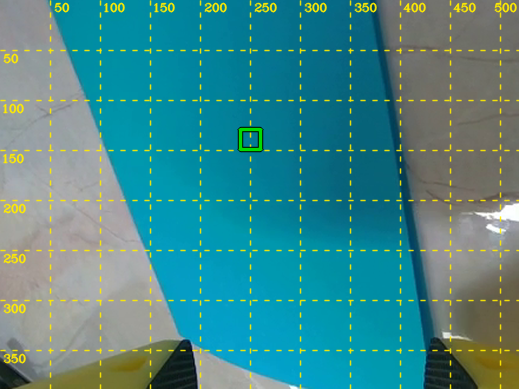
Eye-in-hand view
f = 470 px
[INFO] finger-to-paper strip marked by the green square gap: 1.9 inches
